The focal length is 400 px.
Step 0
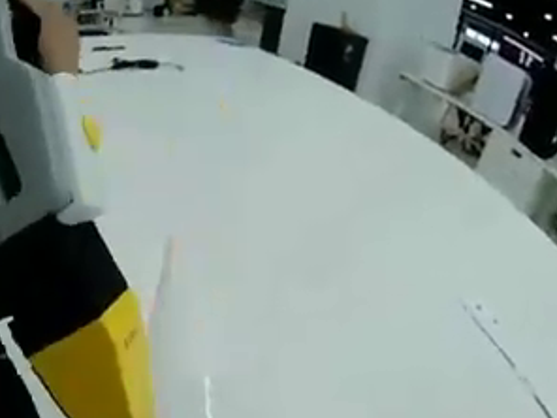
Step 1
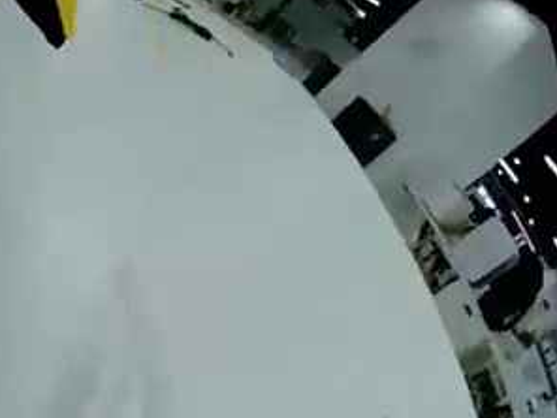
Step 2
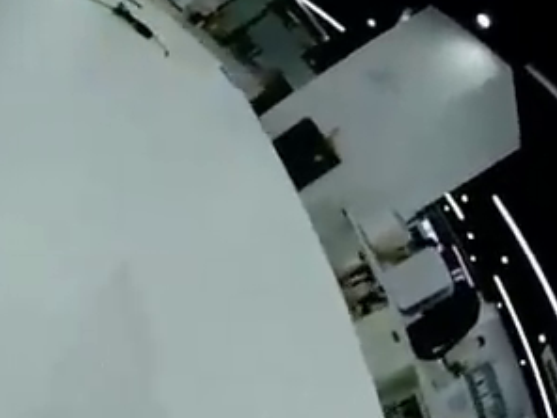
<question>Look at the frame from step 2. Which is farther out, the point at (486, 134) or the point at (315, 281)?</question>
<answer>the point at (486, 134)</answer>
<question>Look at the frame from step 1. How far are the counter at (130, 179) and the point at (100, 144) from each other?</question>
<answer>about 2.0 inches</answer>
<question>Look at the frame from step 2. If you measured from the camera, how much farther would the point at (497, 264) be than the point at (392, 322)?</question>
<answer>about 92.6 inches</answer>
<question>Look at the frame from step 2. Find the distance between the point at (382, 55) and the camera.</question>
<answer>about 94.2 inches</answer>
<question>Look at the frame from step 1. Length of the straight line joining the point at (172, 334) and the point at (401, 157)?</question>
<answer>about 94.6 inches</answer>
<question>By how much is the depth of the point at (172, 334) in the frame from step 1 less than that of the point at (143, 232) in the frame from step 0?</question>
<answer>6.8 inches</answer>
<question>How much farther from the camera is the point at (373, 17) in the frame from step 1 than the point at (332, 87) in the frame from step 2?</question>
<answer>69.3 inches</answer>
